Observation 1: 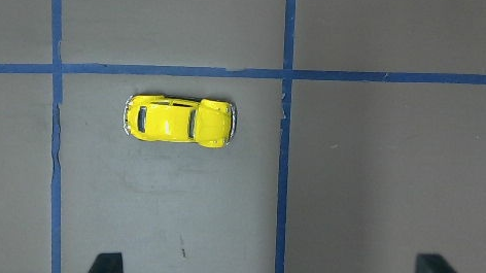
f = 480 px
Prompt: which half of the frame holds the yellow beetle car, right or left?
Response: Left.

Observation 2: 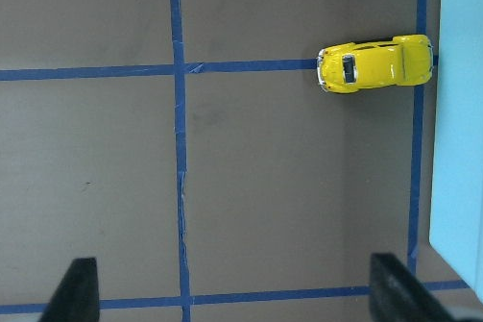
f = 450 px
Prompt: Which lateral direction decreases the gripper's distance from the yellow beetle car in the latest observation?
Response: Right.

